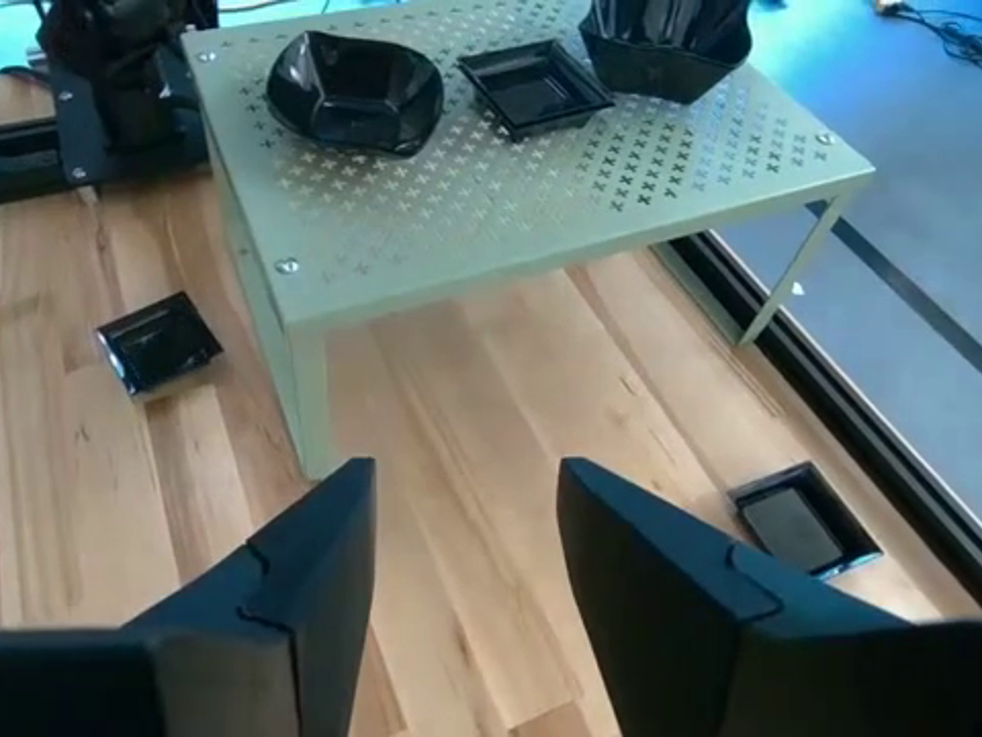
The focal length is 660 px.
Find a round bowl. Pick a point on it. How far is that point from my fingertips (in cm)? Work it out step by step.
Where the fingertips would meet: pixel (478, 482), depth ≈ 10.9 cm
Round bowl: pixel (348, 93), depth ≈ 31.8 cm
Forward = object depth - fingertip depth = 31.8 - 10.9 = 20.9 cm
Right of the fingertips ≈ -4.2 cm
Down from the fingertips ≈ -15.1 cm
Total distance = √(forward² + right² + down²) = √(20.9² + (-4.2)² + (-15.1)²) = 26.1 cm
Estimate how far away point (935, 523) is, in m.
0.38
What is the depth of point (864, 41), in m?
2.51
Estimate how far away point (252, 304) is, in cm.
45.9
